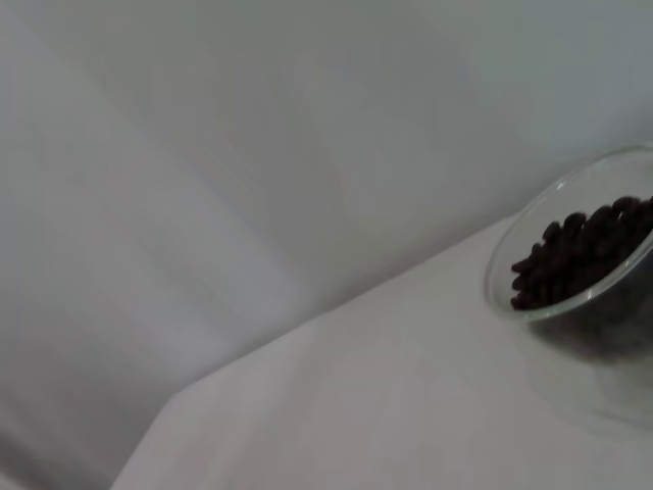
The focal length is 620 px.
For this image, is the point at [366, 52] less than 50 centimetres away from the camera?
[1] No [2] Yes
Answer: [2]
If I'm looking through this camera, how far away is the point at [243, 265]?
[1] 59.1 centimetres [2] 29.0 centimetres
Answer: [1]
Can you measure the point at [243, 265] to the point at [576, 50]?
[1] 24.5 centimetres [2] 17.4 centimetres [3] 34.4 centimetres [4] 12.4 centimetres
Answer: [3]
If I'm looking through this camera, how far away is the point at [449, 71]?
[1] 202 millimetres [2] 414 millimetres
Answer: [2]
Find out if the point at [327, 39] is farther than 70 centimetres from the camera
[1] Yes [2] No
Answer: [2]
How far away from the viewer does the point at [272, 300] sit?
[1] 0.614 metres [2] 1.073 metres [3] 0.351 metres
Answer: [1]
